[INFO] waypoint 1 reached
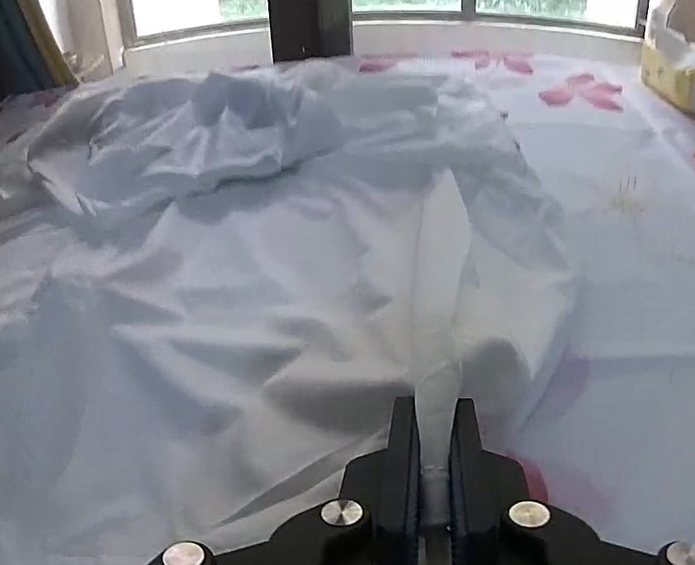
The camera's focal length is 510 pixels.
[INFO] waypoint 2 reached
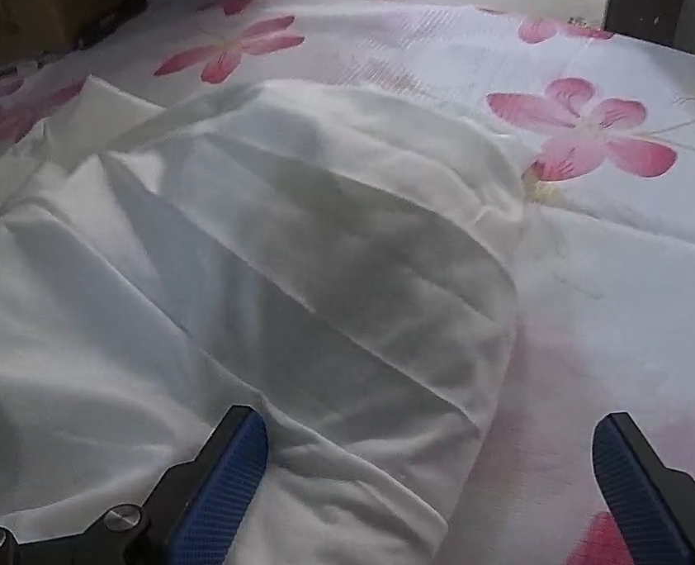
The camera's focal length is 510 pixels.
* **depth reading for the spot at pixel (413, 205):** 12.9 cm.
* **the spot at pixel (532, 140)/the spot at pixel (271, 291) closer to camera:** The spot at pixel (271, 291).
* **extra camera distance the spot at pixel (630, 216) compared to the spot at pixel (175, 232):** 4.5 cm.
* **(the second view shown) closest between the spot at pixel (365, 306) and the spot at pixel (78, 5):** The spot at pixel (365, 306).
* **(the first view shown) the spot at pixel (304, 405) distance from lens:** 18.2 cm.
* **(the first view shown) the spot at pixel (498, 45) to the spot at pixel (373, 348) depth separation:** 156.1 cm.
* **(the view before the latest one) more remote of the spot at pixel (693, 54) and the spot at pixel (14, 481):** The spot at pixel (693, 54).
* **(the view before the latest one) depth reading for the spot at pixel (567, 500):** 14.1 cm.
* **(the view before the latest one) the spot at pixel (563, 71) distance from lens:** 47.3 cm.
